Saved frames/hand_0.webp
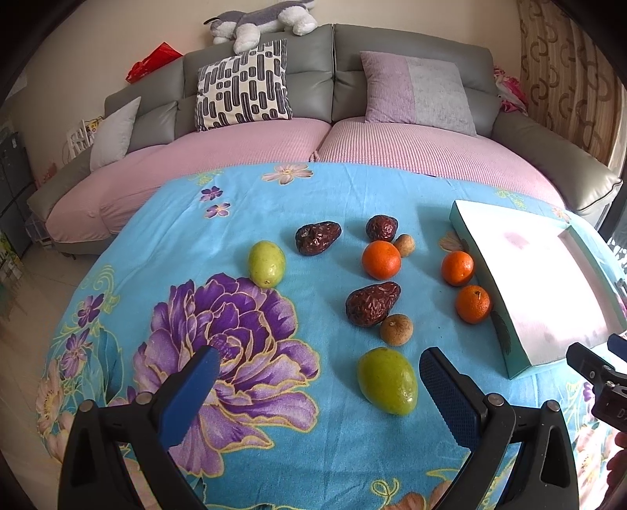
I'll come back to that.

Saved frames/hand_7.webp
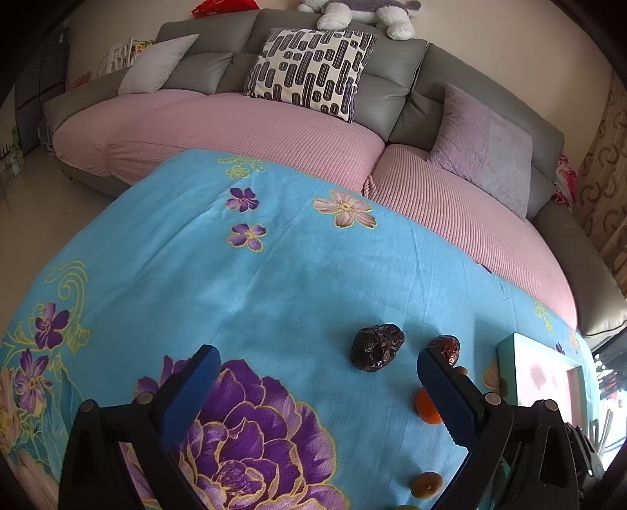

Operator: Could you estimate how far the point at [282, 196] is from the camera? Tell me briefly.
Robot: Roughly 29.3cm.
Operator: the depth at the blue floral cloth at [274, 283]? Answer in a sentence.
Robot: The camera is 21.5cm from the blue floral cloth at [274, 283].
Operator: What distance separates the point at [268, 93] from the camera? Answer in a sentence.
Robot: That's 57.9cm.
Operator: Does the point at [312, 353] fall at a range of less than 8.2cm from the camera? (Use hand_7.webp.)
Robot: No
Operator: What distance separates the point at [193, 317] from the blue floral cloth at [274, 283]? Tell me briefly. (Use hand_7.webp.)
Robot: Just about 7.8cm.
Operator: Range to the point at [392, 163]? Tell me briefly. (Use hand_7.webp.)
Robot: 55.0cm or so.
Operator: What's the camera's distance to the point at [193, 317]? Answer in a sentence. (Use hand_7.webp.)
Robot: It's 17.2cm away.
